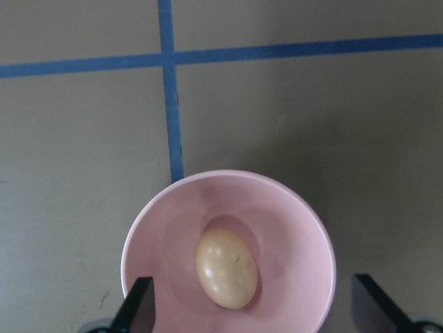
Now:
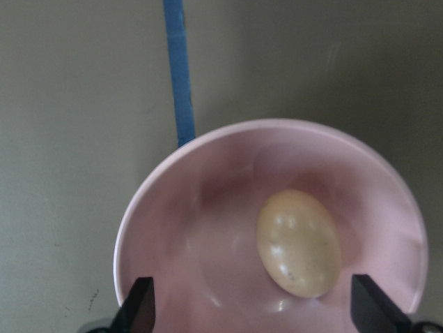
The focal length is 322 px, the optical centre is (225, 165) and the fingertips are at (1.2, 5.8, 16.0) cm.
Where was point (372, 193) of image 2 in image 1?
[290, 226]
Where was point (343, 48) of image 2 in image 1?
[288, 118]
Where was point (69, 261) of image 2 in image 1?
[88, 268]
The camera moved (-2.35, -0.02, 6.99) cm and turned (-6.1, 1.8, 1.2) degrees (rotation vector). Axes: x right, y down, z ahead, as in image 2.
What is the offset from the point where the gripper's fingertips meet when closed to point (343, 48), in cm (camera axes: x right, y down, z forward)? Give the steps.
In image 1: (288, 118)
Lens distortion: small
Corrected for the turn = (288, 118) rotated by (6.1, -1.8, -1.2) degrees = (277, 81)
Shift in x = 277 − 343 = -66 px
Pixels from centre = 277 − 225 = 52 px
Depth = (focal length × move right − pixels from centre × move ahead) ÷ shift = (322 × (-2.35) − 52 × 6.99) ÷ (-66) = (-756.7 − 363.48) ÷ (-66) = -1120.18 ÷ (-66) = 17.0 cm
Right of the camera = (x − centre x) × depth ÷ focal length = (343 − 225) × 17.0 ÷ 322 = 6.2 cm
Down from the camera = (y − centre y) × depth ÷ focal length = (48 − 165) × 17.0 ÷ 322 = -6.2 cm
Offset = (right, down, depth) − fingertips = (6.2, -6.2, 17.0) − (1.2, 5.8, 16.0) = (5.0, -12.0, 1.0) cm
Between the fingers? no
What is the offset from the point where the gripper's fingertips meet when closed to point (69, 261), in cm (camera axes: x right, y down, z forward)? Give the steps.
In image 1: (88, 268)
Lens distortion: small
Corrected for the turn = (88, 268) rotated by (6.1, -1.8, -1.2) degrees = (82, 235)
Shift in y = 235 − 261 = -26 px
Pixels from centre = 235 − 165 = 70 px
Depth = (focal length × move down − pixels from centre × move ahead) ÷ shift = (322 × (-0.02) − 70 × 6.99) ÷ (-26) = (-6.44 − 489.3) ÷ (-26) = -495.74 ÷ (-26) = 19.1 cm
Right of the camera = (x − centre x) × depth ÷ focal length = (69 − 225) × 19.1 ÷ 322 = -9.3 cm
Down from the camera = (y − centre y) × depth ÷ focal length = (261 − 165) × 19.1 ÷ 322 = 5.7 cm
Offset = (right, down, depth) − fingertips = (-9.3, 5.7, 19.1) − (1.2, 5.8, 16.0) = (-10.5, -0.1, 3.1) cm
Between the fingers? no
